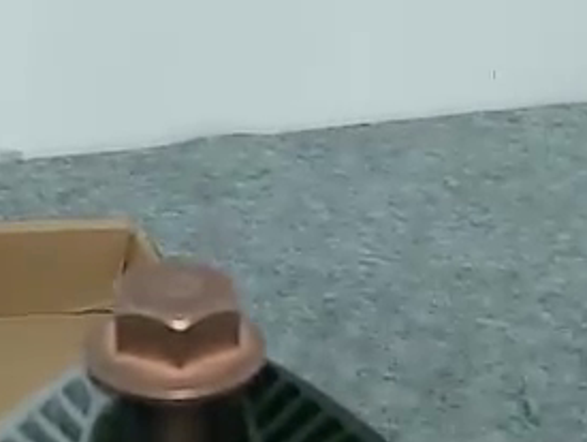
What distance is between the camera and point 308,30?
557mm

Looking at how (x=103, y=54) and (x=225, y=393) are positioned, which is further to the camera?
(x=103, y=54)

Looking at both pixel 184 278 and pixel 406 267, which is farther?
pixel 406 267

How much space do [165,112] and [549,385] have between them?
0.840ft

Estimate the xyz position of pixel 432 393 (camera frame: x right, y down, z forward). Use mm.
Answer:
(60, 74, 414)

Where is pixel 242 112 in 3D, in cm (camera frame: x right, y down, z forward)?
(-3.0, -6.4, 56.7)

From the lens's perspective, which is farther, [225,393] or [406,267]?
[406,267]

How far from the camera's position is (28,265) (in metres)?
0.396

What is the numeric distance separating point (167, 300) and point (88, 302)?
0.309 m

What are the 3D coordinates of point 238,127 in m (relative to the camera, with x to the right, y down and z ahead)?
(-0.033, -0.056, 0.572)

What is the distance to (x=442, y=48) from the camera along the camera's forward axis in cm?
61.2

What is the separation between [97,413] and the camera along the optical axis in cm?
11.1

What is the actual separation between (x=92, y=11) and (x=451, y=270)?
0.225 metres

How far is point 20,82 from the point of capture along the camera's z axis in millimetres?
495

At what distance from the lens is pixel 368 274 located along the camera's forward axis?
1.551 feet

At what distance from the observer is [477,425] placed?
1.321 feet

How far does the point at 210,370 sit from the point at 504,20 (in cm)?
54.7

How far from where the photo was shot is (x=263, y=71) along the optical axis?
55.8cm

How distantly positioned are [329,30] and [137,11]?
0.392 feet

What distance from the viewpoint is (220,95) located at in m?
0.553

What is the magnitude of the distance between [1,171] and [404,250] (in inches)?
8.36
